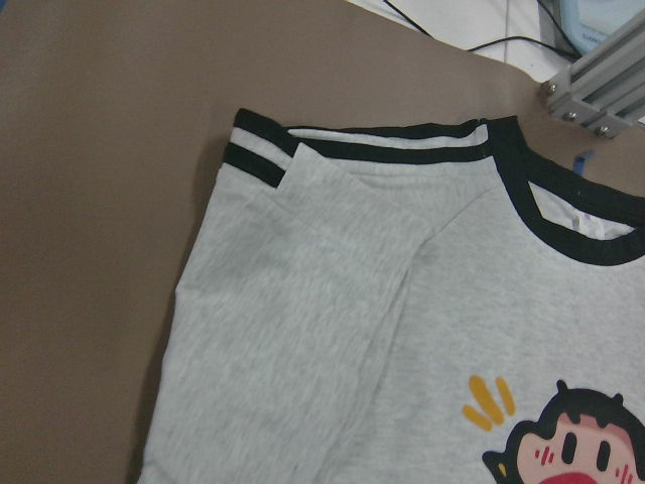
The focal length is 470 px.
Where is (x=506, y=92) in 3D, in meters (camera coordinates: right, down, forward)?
(0.143, -0.119, 0.365)

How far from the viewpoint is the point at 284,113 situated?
298 millimetres

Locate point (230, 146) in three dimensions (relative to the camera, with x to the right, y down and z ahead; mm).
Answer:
(-49, -52, 250)

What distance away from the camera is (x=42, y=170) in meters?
0.240

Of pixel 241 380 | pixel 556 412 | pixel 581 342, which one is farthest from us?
pixel 581 342

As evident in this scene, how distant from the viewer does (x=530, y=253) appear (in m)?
0.325

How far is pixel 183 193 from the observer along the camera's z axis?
0.261m

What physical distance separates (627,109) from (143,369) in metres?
0.380

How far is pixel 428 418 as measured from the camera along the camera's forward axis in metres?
0.266

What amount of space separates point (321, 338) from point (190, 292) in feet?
0.245

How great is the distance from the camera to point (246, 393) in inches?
9.32

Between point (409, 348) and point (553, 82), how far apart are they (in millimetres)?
249

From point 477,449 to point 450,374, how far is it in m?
0.044

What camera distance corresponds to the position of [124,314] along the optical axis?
9.18 inches

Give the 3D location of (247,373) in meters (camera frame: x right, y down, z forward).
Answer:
(-0.039, 0.066, 0.240)

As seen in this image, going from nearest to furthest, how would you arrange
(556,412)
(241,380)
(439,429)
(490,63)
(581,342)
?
(241,380), (439,429), (556,412), (581,342), (490,63)

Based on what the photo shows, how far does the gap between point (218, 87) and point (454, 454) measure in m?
0.257

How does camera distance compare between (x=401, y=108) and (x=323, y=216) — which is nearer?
(x=323, y=216)

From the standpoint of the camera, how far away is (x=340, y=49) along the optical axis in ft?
1.070

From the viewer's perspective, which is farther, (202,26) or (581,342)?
(581,342)

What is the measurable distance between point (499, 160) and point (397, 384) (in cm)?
17.5

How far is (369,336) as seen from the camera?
26.8 cm

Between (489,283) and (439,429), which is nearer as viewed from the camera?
(439,429)
